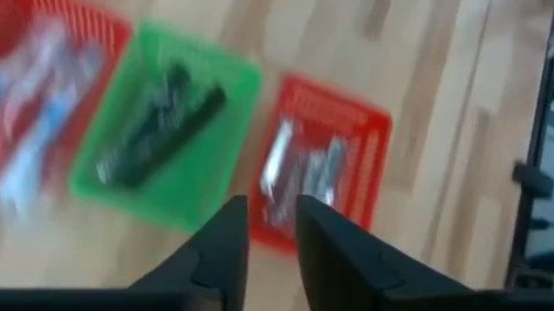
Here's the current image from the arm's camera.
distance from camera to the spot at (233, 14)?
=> 39.8 cm
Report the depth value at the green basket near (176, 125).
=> 34.0 cm
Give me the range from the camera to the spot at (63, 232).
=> 31.2 cm
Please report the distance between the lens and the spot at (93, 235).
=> 31.9 cm
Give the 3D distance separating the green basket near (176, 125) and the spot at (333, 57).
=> 19.6 cm
